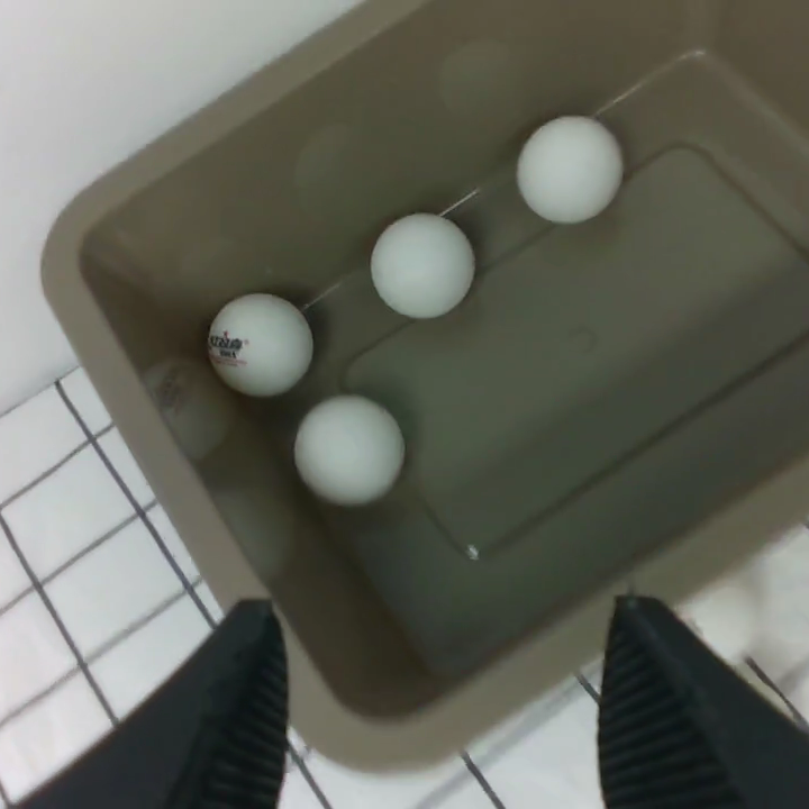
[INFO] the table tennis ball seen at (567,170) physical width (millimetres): 40
